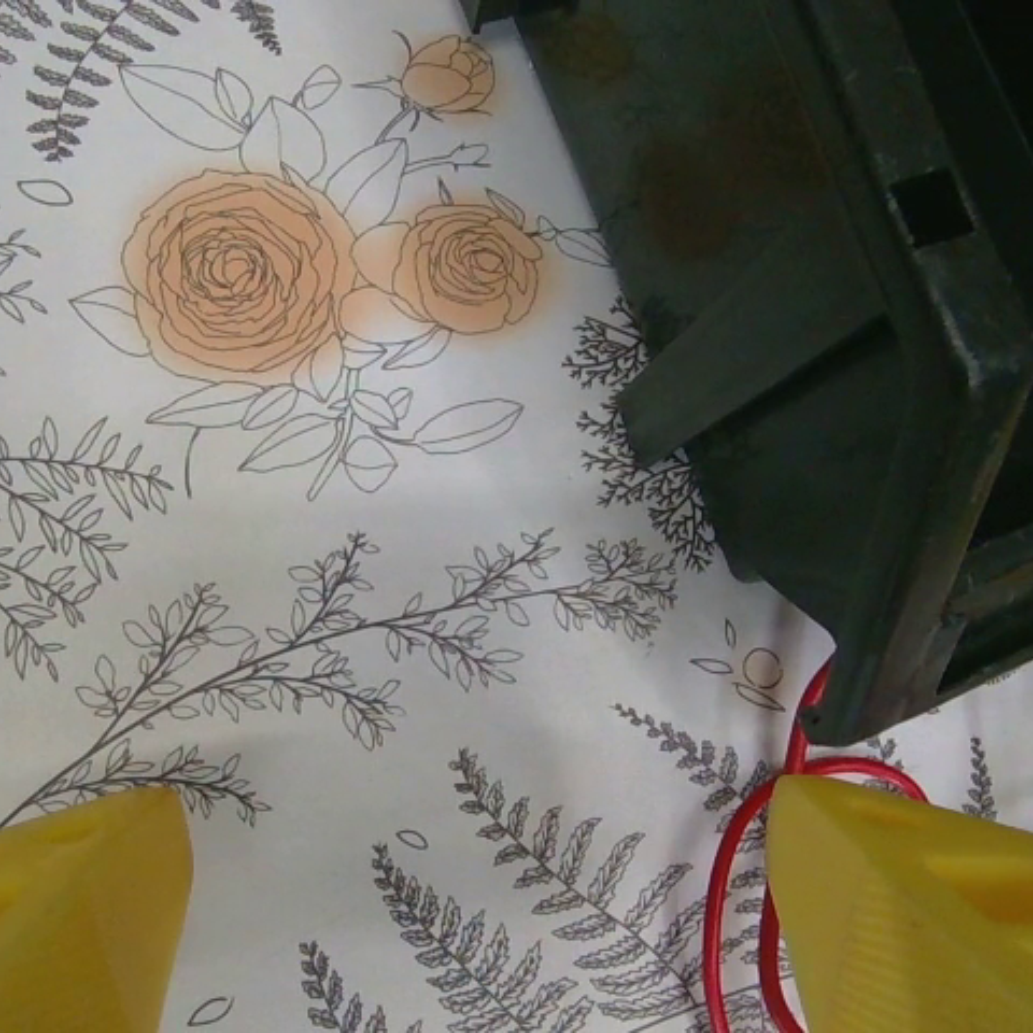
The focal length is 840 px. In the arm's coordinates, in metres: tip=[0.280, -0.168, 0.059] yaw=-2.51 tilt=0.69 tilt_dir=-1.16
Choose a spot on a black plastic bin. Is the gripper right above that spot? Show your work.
Black plastic bin: at (874, 203)
Going straight down, the gripper lands at: (424, 787)
Gap right in the picture ~ 0.032 m
Gap up in the picture ~ 0.059 m
Picture right, in the arm's axes = (cos(yaw), sin(yaw)) = (cos(-2.51), sin(-2.51)) = (-0.807, -0.590)
Picture up, in the arm's axes = (-sin(yaw), cos(yaw)) = (0.590, -0.807)
Move = gap right * picture right + gap up * picture up = 0.032 * (-0.807, -0.590) + 0.059 * (0.590, -0.807) = (0.009, -0.066) m
Goal = tip + move = (0.280, -0.168) + (0.009, -0.066) = (0.289, -0.234) m
Distance to move = sqrt(0.009**2 + (-0.066)**2) = 0.067 m
Lined up (within 0.02 m)? 0.067 >= 0.02, so no
